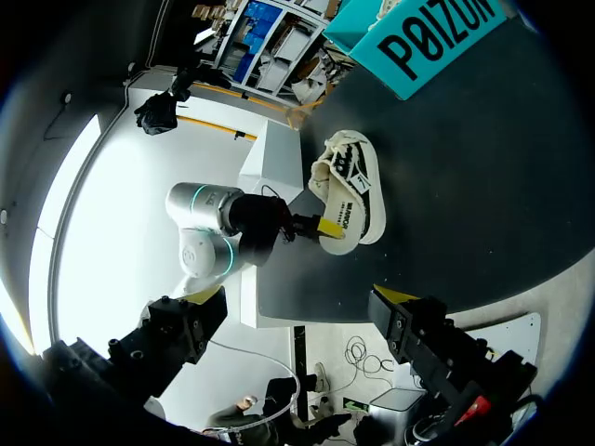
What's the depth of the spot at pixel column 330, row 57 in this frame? I'd estimate 4.1 feet.
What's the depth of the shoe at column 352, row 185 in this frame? I'd estimate 1.0 feet.
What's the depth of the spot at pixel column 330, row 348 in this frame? I'd estimate 4.4 feet.
